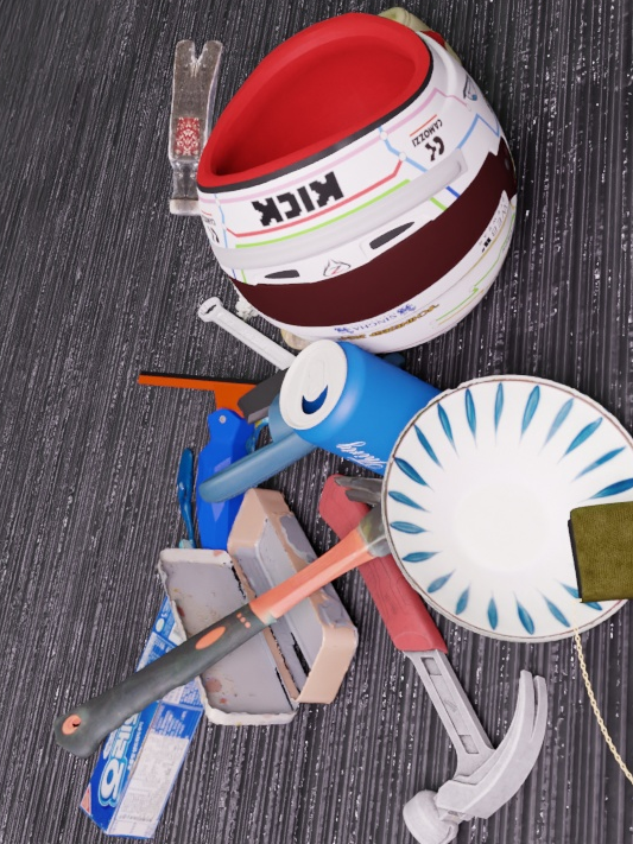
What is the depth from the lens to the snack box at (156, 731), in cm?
98.6
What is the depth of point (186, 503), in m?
1.103
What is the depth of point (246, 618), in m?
0.811
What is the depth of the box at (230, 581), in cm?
89.7
